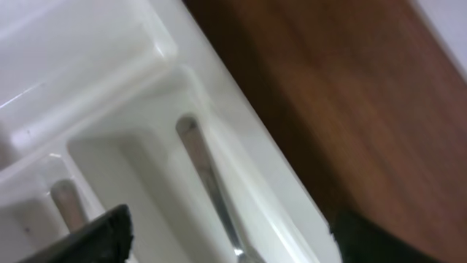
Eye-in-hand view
[request] Is the metal utensil at (188, 131) positioned less than 6 cm from the arm's fingertips? Reply YES or NO.
[reply] NO.
